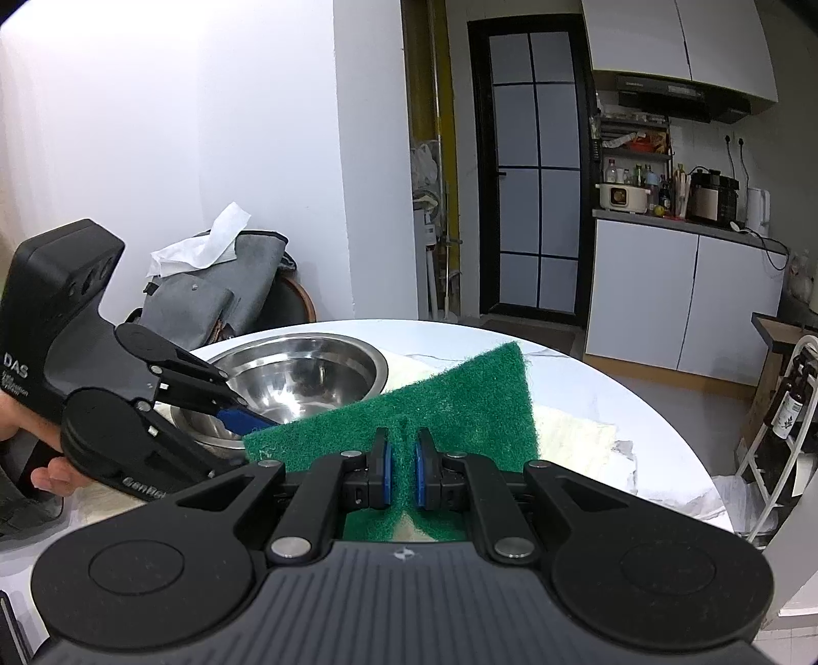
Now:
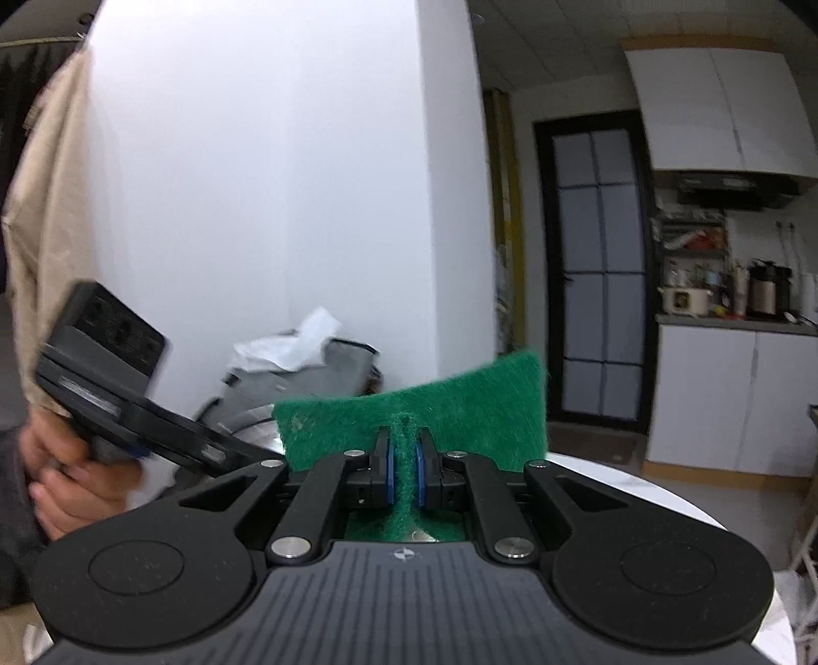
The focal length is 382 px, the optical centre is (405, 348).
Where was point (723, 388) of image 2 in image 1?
[662, 286]
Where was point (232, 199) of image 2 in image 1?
[145, 112]
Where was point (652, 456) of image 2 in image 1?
[591, 350]
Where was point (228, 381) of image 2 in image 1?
[147, 290]
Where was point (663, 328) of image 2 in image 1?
[600, 222]
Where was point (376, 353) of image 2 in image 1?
[285, 240]
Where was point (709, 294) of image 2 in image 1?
[648, 193]
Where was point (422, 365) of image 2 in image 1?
[333, 251]
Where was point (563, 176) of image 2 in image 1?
[498, 74]
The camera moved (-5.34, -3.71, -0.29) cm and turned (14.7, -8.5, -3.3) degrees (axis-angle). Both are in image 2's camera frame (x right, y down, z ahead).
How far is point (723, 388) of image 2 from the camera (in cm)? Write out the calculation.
Match in image 1: (662, 286)
Lens distortion: too large to triangulate
Estimated depth ≈ 119.2 cm
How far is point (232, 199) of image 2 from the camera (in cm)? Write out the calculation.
Match in image 1: (145, 112)
Lens distortion: too large to triangulate
Estimated depth ≈ 78.7 cm
